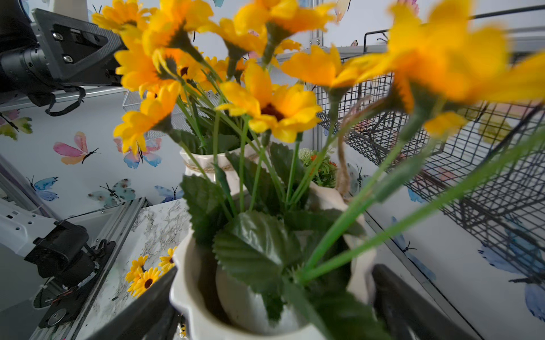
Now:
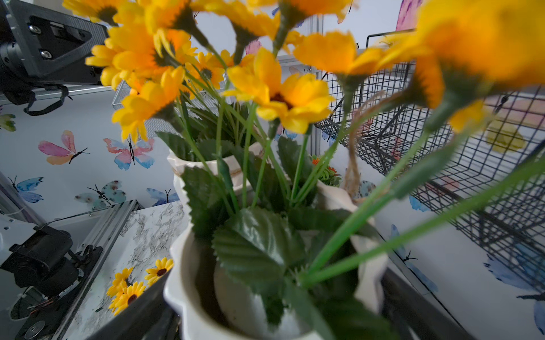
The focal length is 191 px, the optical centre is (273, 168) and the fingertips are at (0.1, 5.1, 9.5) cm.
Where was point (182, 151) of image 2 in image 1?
[193, 146]
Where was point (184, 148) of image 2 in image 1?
[194, 143]
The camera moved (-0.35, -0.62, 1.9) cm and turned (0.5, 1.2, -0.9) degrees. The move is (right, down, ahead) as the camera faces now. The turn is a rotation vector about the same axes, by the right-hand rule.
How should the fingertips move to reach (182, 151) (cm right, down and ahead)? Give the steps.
In image 1: (193, 146)
Lens distortion: small
Corrected for the turn = (193, 146) rotated by (-0.5, -1.2, 0.9) degrees = (189, 146)
Disparity in x = 189 − 182 = 7 px, too small to triangulate
Depth ≈ 15.6 cm
Right of the camera = (x − centre x) × depth / focal length = (182 − 273) × 15.6 / 191 = -7.4 cm
Down from the camera = (y − centre y) × depth / focal length = (151 − 168) × 15.6 / 191 = -1.4 cm
Offset = (right, down, depth) − fingertips = (-7.4, -1.4, 15.6) − (0.1, 5.1, 9.5) = (-7.5, -6.5, 6.1) cm
Would the fingertips close on that exact spot? no
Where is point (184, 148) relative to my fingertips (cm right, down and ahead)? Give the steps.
In image 1: (194, 143)
Lens distortion: small
Corrected for the turn = (194, 143) rotated by (-0.5, -1.2, 0.9) degrees = (190, 143)
Disparity in x = 190 − 184 = 6 px, too small to triangulate
Depth ≈ 15.7 cm
Right of the camera = (x − centre x) × depth / focal length = (184 − 273) × 15.7 / 191 = -7.3 cm
Down from the camera = (y − centre y) × depth / focal length = (148 − 168) × 15.7 / 191 = -1.6 cm
Offset = (right, down, depth) − fingertips = (-7.3, -1.6, 15.7) − (0.1, 5.1, 9.5) = (-7.4, -6.7, 6.2) cm
Would the fingertips close on that exact spot? no
